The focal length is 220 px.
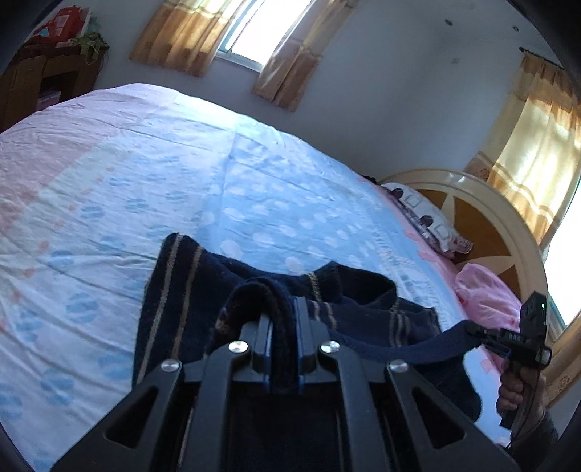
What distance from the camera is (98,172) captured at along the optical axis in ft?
0.698

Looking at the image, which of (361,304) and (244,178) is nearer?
(361,304)

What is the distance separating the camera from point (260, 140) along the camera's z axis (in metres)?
0.647

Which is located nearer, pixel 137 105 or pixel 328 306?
pixel 328 306

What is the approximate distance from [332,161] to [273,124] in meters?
0.937

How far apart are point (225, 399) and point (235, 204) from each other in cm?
30.3

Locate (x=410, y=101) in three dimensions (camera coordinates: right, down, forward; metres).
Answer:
(1.274, -1.459, 1.584)

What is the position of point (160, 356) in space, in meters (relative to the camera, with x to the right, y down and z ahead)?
(-0.078, 0.069, 0.113)

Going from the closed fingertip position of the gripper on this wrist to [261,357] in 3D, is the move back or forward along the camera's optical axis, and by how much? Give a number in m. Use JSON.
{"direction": "back", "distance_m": 0.056}

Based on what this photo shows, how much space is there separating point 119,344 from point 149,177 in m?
0.236

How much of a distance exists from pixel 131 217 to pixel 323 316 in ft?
0.767

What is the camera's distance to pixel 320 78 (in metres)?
1.493

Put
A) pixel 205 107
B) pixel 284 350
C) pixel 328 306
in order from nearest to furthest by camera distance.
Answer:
pixel 284 350, pixel 328 306, pixel 205 107

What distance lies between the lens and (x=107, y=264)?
0.507 ft

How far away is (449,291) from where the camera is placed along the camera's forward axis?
1.971ft

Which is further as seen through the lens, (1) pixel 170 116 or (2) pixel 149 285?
(1) pixel 170 116

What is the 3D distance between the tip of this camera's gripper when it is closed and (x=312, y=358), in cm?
5.8

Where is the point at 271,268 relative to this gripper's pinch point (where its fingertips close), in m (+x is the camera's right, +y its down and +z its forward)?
(-0.014, -0.010, 0.136)

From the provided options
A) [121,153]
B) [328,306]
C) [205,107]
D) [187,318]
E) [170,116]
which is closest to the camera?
[187,318]

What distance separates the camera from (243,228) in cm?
29.3

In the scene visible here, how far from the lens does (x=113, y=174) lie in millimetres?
228

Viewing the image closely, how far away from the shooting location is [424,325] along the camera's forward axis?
1.021 feet

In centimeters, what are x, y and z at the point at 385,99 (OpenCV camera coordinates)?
(102.1, -148.0, 167.8)

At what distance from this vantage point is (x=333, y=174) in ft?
2.740

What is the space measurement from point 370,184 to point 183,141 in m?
1.120

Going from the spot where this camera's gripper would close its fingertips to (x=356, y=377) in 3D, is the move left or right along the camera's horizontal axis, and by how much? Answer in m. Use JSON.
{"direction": "right", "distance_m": 0.024}

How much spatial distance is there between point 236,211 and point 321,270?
0.480ft
